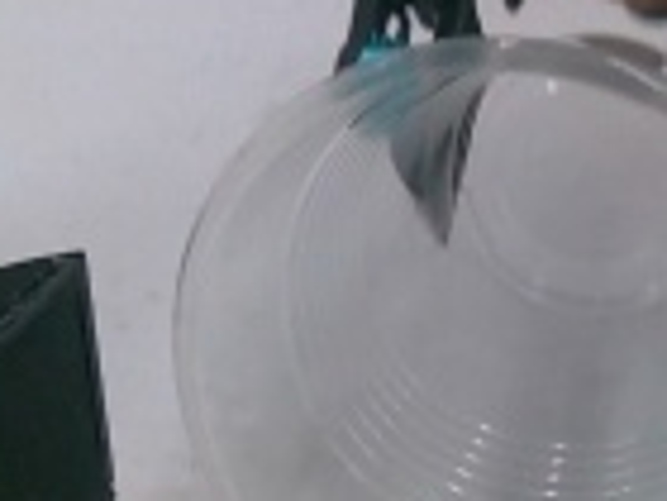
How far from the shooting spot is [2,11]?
1.615 feet

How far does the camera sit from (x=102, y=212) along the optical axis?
0.372 meters

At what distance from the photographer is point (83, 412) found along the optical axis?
95 mm

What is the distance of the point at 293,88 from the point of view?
0.432 metres

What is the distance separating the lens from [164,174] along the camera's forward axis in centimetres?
38.9

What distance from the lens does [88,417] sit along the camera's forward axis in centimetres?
9.6

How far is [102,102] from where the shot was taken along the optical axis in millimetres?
430

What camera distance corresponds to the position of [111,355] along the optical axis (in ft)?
1.043
